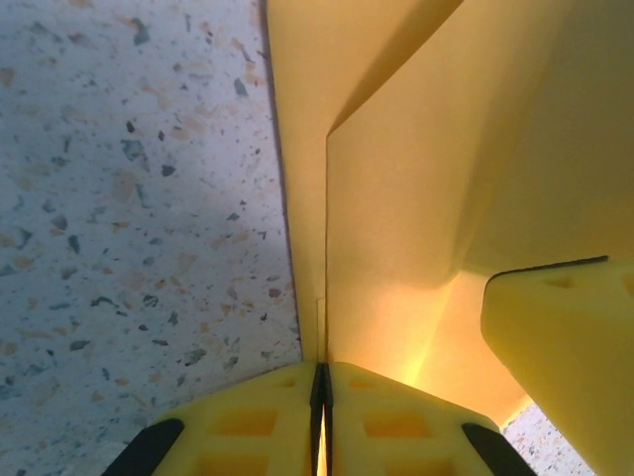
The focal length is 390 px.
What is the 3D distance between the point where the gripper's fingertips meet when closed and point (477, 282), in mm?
48

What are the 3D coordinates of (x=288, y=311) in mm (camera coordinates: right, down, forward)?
(-6, 16, 85)

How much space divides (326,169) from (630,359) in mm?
57

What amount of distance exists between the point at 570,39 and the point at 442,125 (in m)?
0.04

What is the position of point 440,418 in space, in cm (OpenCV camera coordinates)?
(2.0, 2.9, 6.2)

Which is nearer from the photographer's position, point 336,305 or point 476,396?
point 336,305

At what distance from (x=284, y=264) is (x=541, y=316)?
49 mm

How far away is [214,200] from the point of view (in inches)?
2.79

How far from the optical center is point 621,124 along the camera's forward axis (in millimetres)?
108

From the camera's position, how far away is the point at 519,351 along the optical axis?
7.3 centimetres

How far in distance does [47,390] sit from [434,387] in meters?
0.09

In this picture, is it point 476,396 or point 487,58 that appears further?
point 476,396

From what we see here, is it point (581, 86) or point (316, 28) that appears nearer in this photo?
point (316, 28)

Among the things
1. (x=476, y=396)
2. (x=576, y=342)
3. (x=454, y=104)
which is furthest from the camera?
(x=476, y=396)

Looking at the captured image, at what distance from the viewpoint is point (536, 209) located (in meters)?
0.10

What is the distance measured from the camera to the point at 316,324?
87 millimetres

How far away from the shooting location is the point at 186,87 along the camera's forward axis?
2.51 inches

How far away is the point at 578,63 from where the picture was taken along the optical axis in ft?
0.31

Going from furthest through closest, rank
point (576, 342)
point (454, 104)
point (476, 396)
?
point (476, 396) > point (454, 104) > point (576, 342)

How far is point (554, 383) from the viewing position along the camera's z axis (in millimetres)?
67

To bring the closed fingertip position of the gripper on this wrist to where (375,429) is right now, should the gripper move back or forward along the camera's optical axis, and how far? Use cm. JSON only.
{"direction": "back", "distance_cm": 3.1}

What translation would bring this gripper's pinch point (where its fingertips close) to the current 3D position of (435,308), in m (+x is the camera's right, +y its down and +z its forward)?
(0.029, -0.016, 0.005)

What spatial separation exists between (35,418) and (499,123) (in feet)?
0.37

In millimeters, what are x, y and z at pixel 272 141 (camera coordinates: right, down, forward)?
(-8, -18, 73)

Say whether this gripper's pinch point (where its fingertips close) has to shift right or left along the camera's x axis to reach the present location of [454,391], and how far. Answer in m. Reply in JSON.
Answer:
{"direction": "right", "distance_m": 0.039}

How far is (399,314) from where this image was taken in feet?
0.31

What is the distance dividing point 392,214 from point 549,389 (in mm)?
44
